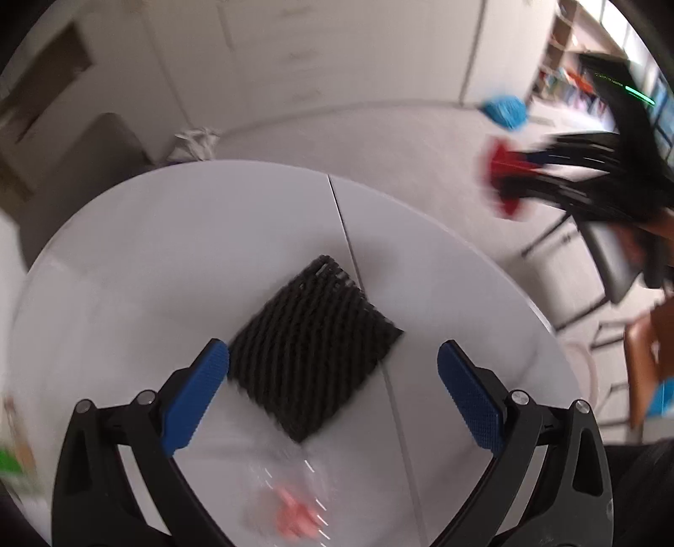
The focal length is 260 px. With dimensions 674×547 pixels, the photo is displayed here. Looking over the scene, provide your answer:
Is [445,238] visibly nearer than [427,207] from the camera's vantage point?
Yes

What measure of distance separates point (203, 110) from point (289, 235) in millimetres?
1566

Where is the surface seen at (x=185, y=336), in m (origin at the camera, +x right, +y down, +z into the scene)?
(-0.135, 0.057, 0.205)

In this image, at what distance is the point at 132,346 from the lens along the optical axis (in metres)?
0.200

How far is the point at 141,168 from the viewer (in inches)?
16.50

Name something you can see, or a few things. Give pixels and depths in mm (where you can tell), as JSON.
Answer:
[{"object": "black foam net", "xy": [311, 344]}, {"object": "table", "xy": [168, 252], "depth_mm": 242}]

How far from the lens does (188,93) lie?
3.466 ft

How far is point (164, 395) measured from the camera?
0.065 meters

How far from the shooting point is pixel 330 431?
0.170m

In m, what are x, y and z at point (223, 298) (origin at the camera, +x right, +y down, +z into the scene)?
(-0.097, 0.021, 0.218)

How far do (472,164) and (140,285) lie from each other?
161.7 centimetres

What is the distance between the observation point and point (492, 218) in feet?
3.644

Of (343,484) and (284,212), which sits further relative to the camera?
(284,212)

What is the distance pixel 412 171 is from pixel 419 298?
4.012 feet

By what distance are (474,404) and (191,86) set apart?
1.708m

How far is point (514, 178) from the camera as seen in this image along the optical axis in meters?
0.138

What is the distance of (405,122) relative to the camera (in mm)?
1428

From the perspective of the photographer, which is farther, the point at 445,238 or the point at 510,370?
the point at 445,238
